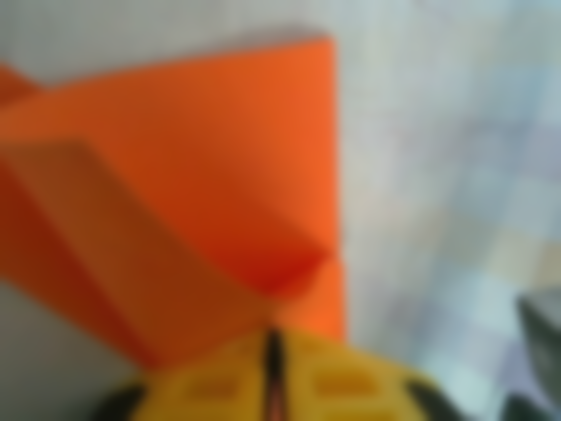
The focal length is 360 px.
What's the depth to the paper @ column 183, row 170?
61mm
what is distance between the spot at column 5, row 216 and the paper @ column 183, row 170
26mm
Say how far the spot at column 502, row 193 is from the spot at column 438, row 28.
165mm
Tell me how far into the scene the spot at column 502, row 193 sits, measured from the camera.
241mm
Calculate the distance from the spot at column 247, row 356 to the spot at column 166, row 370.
16mm
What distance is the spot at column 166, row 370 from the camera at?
67mm
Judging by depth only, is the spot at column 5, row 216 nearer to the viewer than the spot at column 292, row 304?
Yes
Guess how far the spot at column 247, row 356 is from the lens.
73mm
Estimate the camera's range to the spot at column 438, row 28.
115mm
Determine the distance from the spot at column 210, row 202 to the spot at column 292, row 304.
40mm
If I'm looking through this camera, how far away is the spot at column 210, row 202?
67mm
